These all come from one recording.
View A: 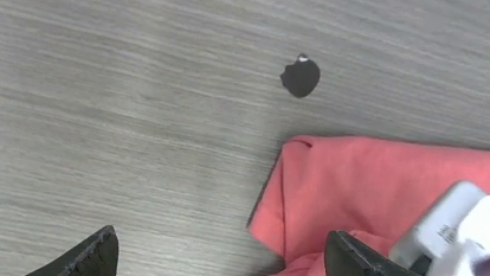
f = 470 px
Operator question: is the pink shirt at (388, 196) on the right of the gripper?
Yes

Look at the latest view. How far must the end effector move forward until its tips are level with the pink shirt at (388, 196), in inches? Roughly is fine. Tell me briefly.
About 5 inches.

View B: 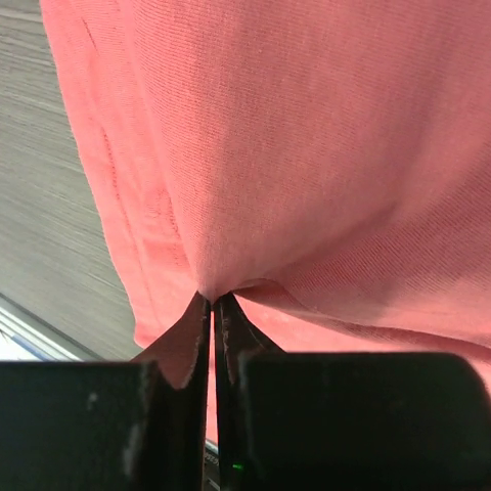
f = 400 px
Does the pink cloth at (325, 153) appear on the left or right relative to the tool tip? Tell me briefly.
Looks like right.

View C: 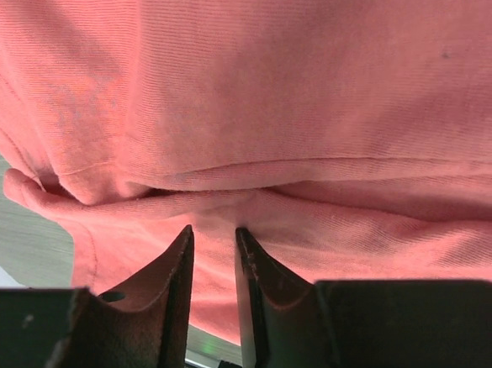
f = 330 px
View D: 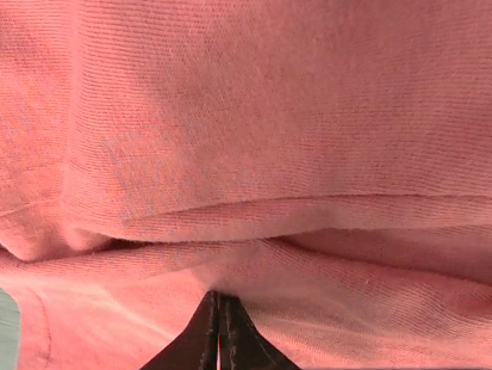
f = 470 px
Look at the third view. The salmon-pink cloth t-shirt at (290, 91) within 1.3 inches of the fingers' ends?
No

